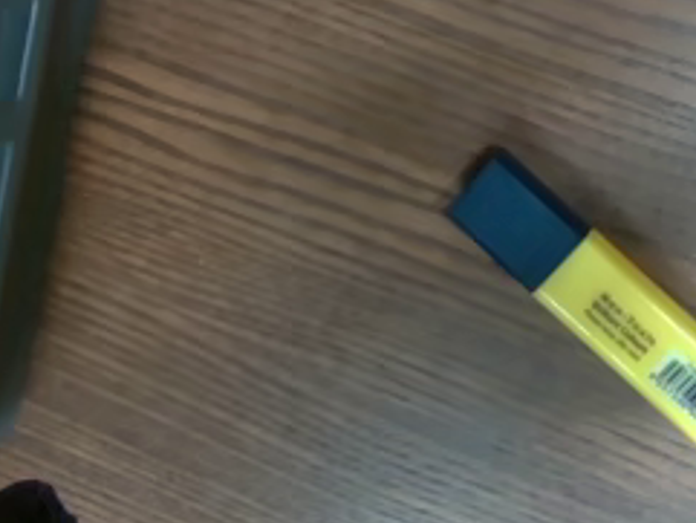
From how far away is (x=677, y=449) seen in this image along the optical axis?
0.262 m

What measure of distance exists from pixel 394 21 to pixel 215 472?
0.148 metres

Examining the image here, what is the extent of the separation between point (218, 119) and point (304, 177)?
0.030 meters

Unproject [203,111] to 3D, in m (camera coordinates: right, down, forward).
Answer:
(-0.040, -0.044, 0.288)

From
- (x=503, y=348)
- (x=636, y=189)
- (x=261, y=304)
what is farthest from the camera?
(x=261, y=304)

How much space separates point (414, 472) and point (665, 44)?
14.6 centimetres

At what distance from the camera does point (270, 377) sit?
29.7 cm

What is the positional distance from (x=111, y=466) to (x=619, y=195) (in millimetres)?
180

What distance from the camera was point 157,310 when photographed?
0.304 metres

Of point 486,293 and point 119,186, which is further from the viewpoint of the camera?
point 119,186

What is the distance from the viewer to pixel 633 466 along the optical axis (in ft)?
0.877

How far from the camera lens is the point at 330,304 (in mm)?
287

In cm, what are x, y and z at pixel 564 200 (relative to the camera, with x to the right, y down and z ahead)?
(6.1, -1.7, 25.9)

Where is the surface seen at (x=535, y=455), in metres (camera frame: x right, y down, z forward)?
(0.055, 0.057, 0.276)

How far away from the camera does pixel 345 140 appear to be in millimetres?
276

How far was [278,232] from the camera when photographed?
11.32 inches

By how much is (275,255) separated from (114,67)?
7.2 centimetres

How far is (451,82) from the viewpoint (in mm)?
263

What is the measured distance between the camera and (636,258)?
0.255m

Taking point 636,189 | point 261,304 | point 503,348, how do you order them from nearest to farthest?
point 636,189 → point 503,348 → point 261,304

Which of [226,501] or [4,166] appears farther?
[226,501]

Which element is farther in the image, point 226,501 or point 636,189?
point 226,501

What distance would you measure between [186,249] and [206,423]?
5.4 centimetres
